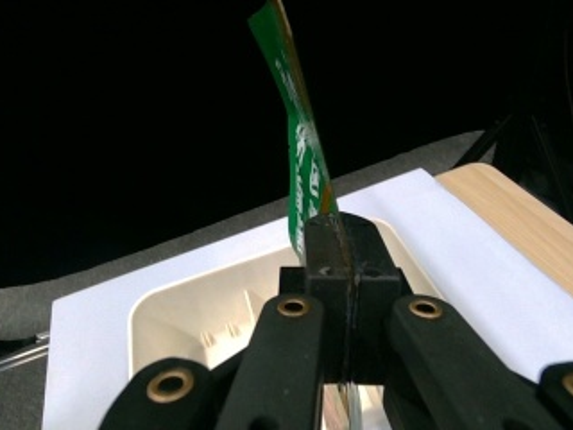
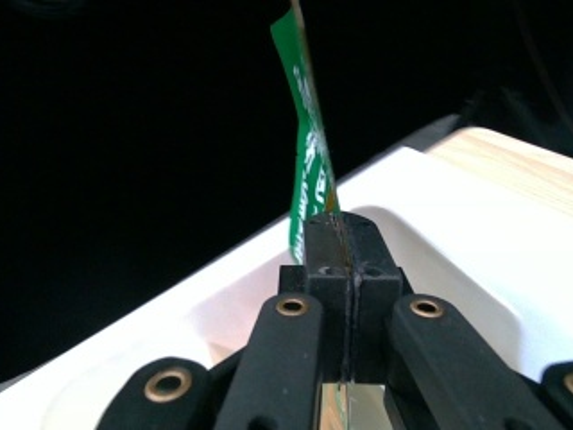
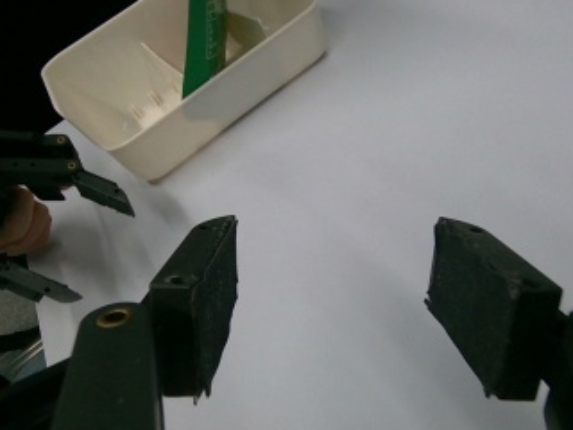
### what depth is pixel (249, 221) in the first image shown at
1.445 m.

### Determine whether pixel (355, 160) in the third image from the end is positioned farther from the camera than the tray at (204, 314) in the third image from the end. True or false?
True.

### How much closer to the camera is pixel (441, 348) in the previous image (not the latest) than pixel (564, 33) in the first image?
1.023 m.

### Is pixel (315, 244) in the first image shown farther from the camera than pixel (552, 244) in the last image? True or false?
False.

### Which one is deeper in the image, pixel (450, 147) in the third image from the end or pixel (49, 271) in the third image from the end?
Pixel (450, 147) in the third image from the end.

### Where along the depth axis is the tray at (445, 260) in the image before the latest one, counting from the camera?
0.214 m.

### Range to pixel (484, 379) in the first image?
0.053 m.

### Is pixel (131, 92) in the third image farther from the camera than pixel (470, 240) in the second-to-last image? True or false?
True.

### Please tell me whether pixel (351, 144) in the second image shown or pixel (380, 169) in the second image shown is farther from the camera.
Pixel (351, 144) in the second image shown.

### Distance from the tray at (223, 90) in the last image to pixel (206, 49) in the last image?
0.035 m.

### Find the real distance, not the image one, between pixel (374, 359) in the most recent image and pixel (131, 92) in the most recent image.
0.368 m.

